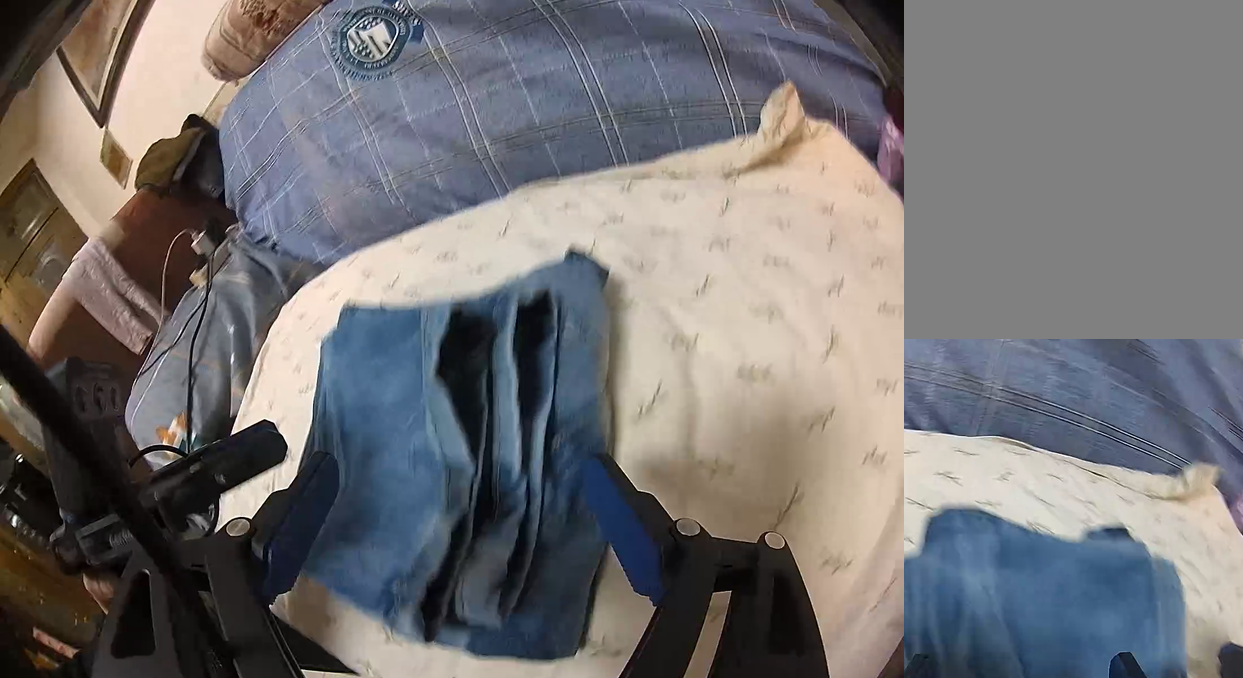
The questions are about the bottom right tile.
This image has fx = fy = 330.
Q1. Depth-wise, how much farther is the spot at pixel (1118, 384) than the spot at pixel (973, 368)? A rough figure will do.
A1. Approximately 0.05 m.

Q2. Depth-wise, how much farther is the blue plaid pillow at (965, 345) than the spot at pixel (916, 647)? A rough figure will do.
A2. Approximately 0.13 m.

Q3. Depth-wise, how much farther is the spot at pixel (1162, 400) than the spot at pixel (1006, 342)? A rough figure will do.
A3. Approximately 0.08 m.

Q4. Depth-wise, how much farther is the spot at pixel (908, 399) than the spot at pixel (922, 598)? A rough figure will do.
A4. Approximately 0.11 m.

